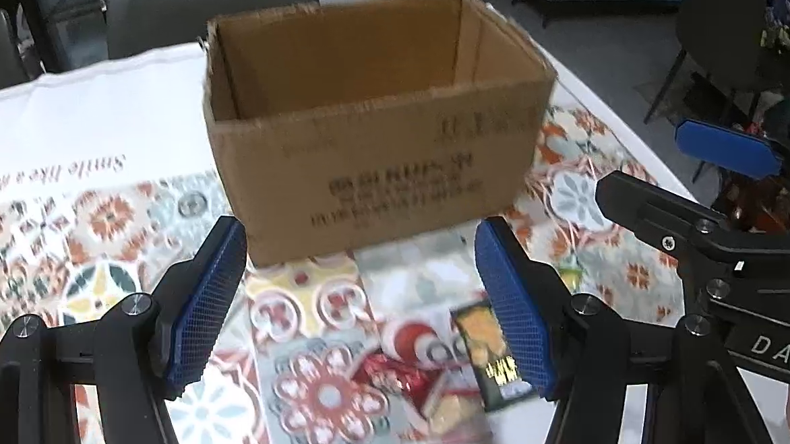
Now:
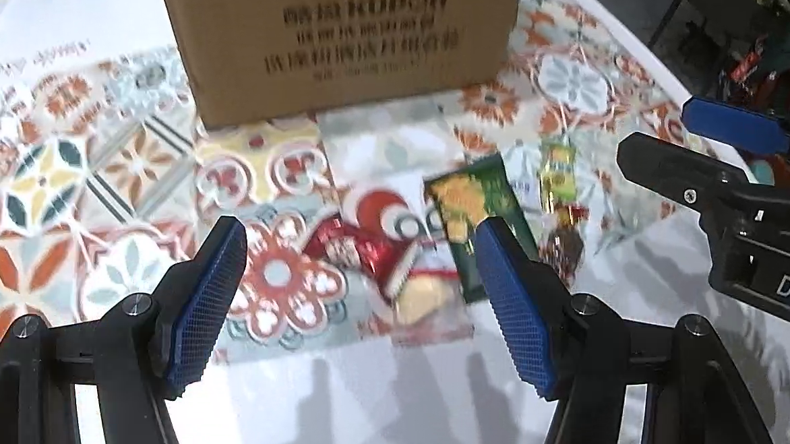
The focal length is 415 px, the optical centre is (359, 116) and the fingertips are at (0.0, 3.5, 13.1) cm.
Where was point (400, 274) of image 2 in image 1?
[434, 397]
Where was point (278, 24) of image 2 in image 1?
[324, 192]
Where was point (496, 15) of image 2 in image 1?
[515, 162]
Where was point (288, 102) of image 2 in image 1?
[330, 244]
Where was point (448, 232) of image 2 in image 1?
[472, 358]
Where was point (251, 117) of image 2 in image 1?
[295, 256]
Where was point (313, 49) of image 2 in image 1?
[354, 207]
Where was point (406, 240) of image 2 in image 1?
[437, 368]
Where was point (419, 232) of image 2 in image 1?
[447, 357]
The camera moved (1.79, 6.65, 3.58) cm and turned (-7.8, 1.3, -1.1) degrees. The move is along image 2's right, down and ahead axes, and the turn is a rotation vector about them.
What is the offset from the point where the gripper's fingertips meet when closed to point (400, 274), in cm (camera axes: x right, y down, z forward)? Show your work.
Same point in image 1: (434, 397)
Lens distortion: too large to triangulate
Estimated depth ≈ 20.3 cm
Right of the camera ≈ 2.1 cm
Down from the camera ≈ 8.2 cm
From the fingertips = (right, down, depth) - fingertips = (2.1, 8.2, 20.3) - (0.0, 3.5, 13.1) = (2.1, 4.7, 7.2) cm
Would the fingertips close on that exact spot? no
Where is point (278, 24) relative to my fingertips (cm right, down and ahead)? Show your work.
Same point in image 1: (324, 192)
Lens distortion: small
With the camera's turn undone = (324, 192) rotated by (7.8, -1.3, 1.1) degrees = (314, 134)
Disparity in y = 134 - 24 = 110 px
Pixels from centre = 134 - 116 = 18 px
Depth = (focal length × move down - pixels from centre × move ahead) / disparity = (415 × 6.65 - 18 × 3.58) / 110 = (2759.75 - 64.44) / 110 = 2695.31 / 110 = 24.5 cm
Right of the camera ≈ -4.9 cm
Down from the camera ≈ -5.6 cm
From the fingertips = (right, down, depth) - fingertips = (-4.9, -5.6, 24.5) - (0.0, 3.5, 13.1) = (-4.9, -9.1, 11.4) cm
Would the fingertips close on that exact spot? no
